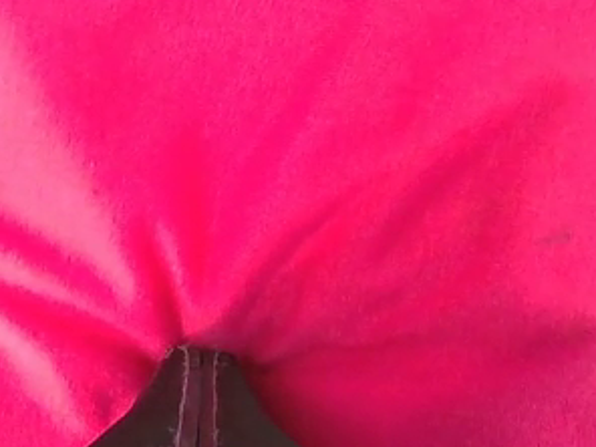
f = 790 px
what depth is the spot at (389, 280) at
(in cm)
13.9 centimetres
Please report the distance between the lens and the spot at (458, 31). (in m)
0.143 metres
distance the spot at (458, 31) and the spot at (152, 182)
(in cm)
5.9 centimetres
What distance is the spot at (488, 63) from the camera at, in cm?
14.2 centimetres
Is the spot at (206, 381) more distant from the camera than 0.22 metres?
No
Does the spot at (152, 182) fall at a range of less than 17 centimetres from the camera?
Yes
